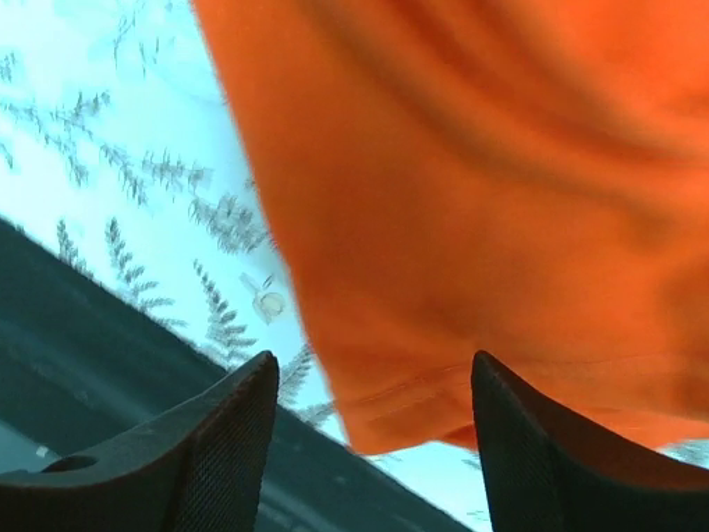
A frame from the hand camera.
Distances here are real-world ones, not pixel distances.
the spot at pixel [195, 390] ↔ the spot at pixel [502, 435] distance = 13.7 cm.
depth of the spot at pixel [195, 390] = 21.0 cm.
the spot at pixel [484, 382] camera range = 13.0 cm.
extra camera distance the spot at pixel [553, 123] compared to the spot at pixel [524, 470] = 3.3 cm.
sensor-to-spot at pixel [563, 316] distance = 15.1 cm.
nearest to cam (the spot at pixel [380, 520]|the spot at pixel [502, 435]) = The spot at pixel [502, 435].
